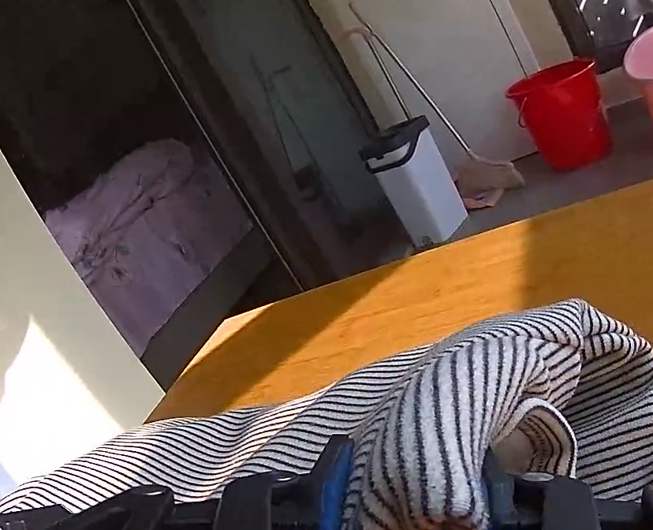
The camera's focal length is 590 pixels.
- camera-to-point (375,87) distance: 8ft.
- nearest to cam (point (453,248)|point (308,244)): Point (453,248).
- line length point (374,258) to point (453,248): 5ft.
